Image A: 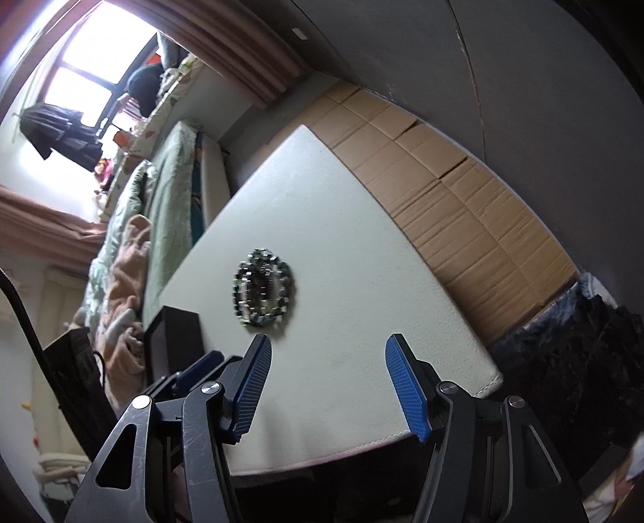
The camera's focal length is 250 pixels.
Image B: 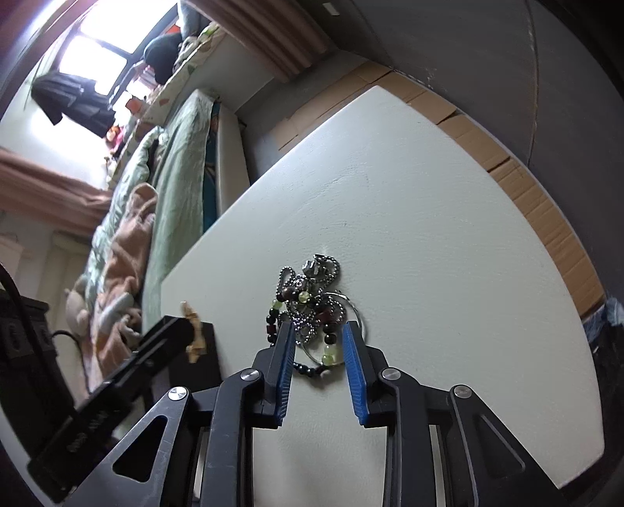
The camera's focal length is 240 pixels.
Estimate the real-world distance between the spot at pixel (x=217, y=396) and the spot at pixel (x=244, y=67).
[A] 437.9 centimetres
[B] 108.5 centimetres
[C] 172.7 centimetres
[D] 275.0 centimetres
[C]
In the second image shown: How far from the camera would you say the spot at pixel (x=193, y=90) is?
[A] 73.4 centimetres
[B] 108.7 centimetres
[B]
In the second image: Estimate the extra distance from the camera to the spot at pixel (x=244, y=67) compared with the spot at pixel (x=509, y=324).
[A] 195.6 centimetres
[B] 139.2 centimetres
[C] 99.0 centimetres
[C]
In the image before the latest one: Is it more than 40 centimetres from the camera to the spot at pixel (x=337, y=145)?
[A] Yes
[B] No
[A]
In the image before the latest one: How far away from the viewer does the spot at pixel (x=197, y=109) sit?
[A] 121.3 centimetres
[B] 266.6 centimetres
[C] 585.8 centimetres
[A]
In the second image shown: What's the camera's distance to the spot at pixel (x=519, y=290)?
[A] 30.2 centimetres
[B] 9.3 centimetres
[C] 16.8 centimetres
[B]
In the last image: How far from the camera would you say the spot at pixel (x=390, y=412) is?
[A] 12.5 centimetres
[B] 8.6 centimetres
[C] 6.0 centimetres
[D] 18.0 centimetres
[C]
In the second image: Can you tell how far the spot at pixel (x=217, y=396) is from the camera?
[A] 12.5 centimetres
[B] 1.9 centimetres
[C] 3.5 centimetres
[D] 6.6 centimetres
[D]
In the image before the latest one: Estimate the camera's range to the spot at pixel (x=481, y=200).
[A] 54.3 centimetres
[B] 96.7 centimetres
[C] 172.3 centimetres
[A]
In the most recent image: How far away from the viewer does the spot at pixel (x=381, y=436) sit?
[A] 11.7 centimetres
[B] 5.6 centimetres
[A]
